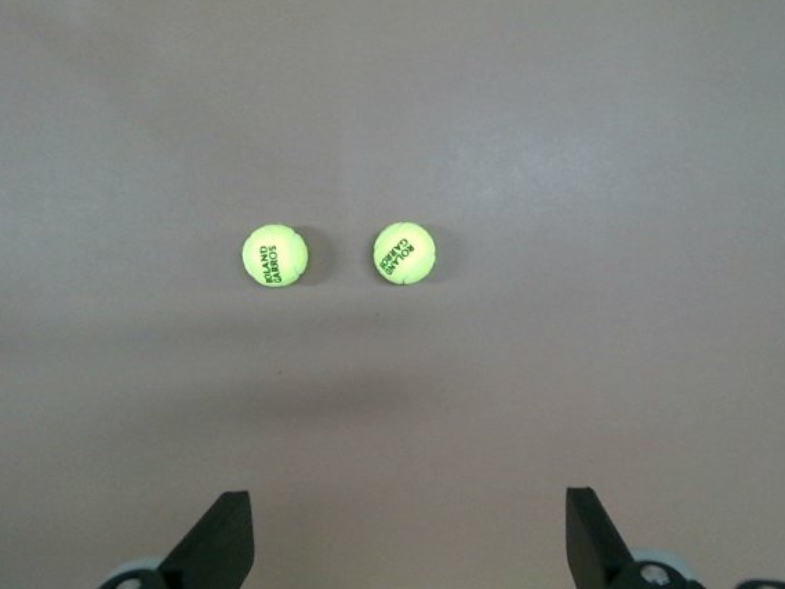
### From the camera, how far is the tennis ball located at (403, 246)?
I'd estimate 0.56 m.

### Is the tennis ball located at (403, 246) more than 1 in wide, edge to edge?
yes

